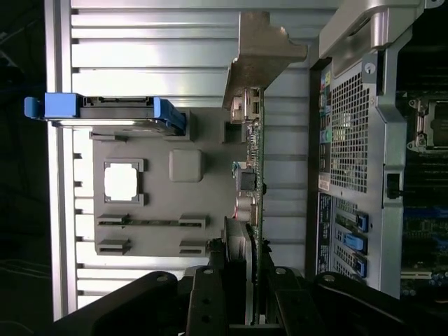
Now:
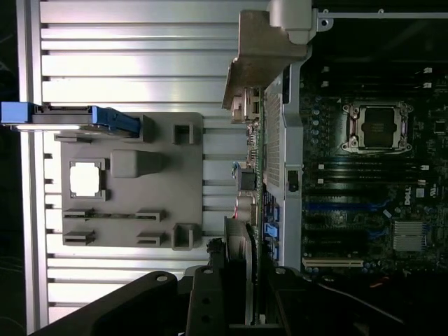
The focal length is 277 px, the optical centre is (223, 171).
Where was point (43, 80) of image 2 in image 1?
[72, 71]
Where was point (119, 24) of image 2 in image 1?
[158, 9]
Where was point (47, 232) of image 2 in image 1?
[76, 239]
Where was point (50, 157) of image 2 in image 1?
[80, 157]
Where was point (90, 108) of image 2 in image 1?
[150, 99]
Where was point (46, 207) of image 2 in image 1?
[76, 213]
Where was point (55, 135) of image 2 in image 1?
[90, 132]
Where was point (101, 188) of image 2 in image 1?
[139, 192]
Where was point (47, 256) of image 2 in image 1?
[77, 266]
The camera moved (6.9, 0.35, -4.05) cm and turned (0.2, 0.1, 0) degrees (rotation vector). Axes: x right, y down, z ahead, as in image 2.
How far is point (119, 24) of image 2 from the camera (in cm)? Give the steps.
In image 1: (158, 9)
Lens distortion: small
With the camera's turn undone = (158, 9) rotated by (-0.2, -0.1, 0) degrees = (158, 10)
Disparity in x = 158 - 119 = 39 px
Pixels from centre = 158 - 223 = -65 px
Depth = (focal length × move right - pixels from centre × move ahead) / disparity = (277 × 6.9 - (-65) × (-4.05)) / 39 = (1911.3 - 263.25) / 39 = 1648.05 / 39 = 42.3 cm
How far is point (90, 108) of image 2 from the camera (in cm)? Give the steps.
In image 1: (150, 99)
Lens distortion: small
With the camera's turn undone = (150, 99) rotated by (-0.2, -0.1, 0) degrees = (150, 100)
Disparity in x = 150 - 90 = 60 px
Pixels from centre = 150 - 223 = -73 px
Depth = (focal length × move right - pixels from centre × move ahead) / disparity = (277 × 6.9 - (-73) × (-4.05)) / 60 = (1911.3 - 295.65) / 60 = 1615.65 / 60 = 26.9 cm
